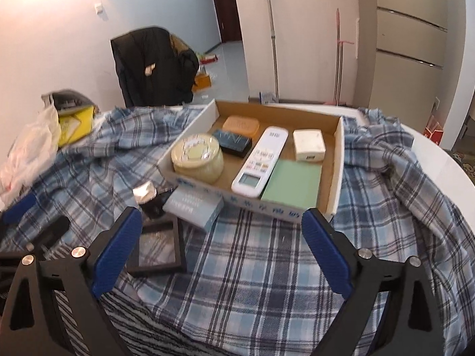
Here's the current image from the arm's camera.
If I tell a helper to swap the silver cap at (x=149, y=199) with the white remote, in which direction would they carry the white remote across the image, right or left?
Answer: left
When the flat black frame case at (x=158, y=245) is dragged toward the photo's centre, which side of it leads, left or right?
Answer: right
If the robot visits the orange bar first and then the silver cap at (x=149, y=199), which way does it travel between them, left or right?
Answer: left
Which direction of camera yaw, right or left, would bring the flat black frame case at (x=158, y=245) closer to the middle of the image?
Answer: left
